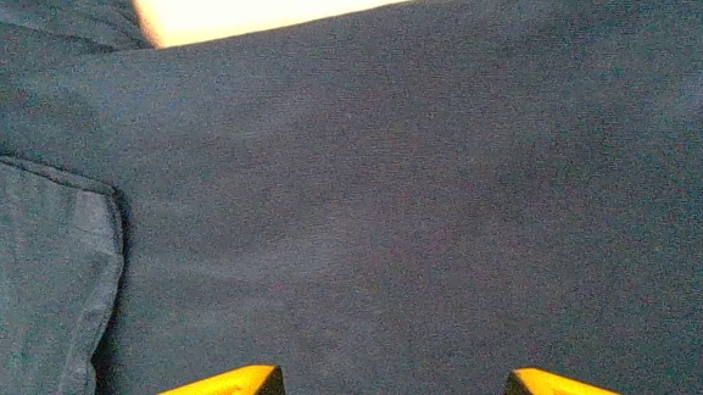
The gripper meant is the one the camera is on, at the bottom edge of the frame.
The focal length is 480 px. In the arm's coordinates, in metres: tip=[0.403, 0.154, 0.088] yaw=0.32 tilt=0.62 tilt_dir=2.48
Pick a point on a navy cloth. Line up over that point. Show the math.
Navy cloth: at (402, 204)
Spot straight below the gripper: (472, 328)
Gap right in the picture ≈ -0.025 m
Gap up in the picture ≈ 0.042 m
Picture right, in the arm's axes = (cos(yaw), sin(yaw)) = (cos(0.32), sin(0.32)) = (0.949, 0.315)
Picture up, in the arm's axes = (-sin(yaw), cos(yaw)) = (-0.315, 0.949)
Move = gap right × picture right + gap up × picture up = -0.025 × (0.949, 0.315) + 0.042 × (-0.315, 0.949) = (-0.037, 0.032) m
Goal = tip + move = (0.403, 0.154) + (-0.037, 0.032) = (0.366, 0.186) m
Length of the move = √((-0.037)² + 0.032²) = 0.049 m
Lined up before moving (within 0.02 m)? 0.049 ≥ 0.02, so no
